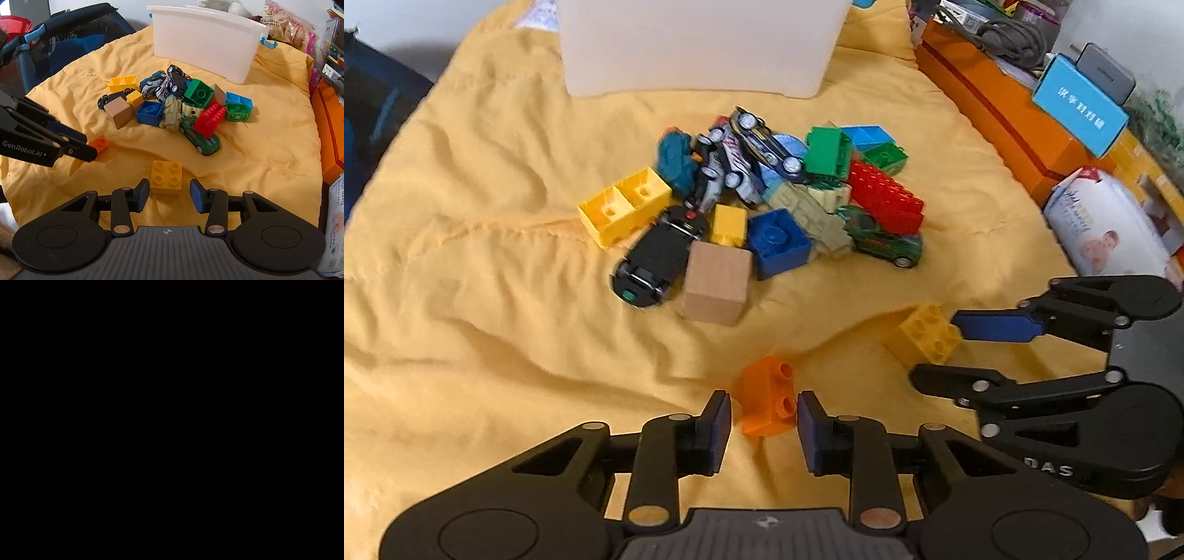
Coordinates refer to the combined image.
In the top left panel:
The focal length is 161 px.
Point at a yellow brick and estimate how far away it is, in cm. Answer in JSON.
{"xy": [166, 176], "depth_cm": 16.1}
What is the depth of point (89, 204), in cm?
7.1
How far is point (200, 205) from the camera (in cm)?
9.6
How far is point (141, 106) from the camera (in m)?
0.224
